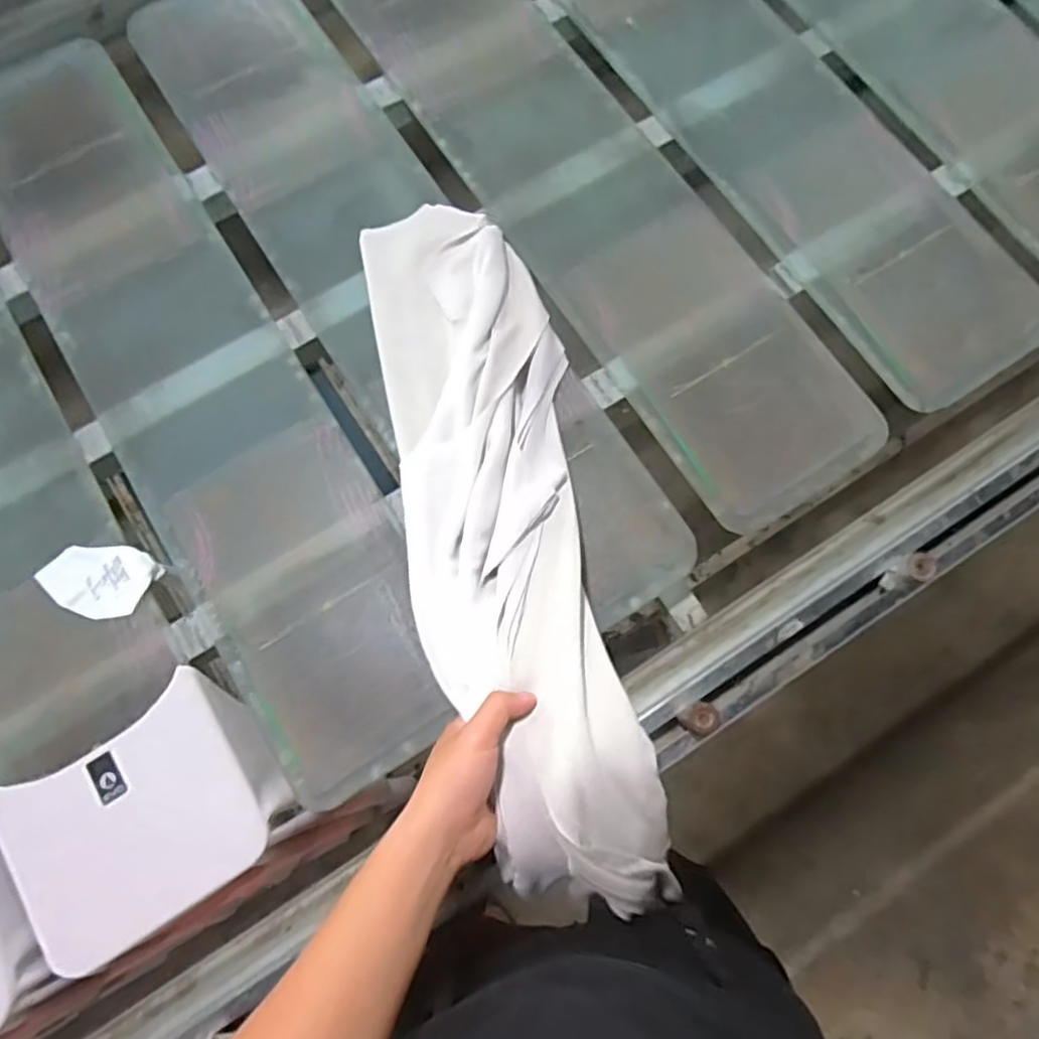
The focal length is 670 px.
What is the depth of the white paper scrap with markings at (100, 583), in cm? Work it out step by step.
Opposite edges: (34, 574), (163, 574)
True span ≈ 11.9 cm
Apparent span = 163 − 34 = 129 px
Distance = focal length × true span / apparent span = 670 × 11.9 / 129 = 61.8 cm
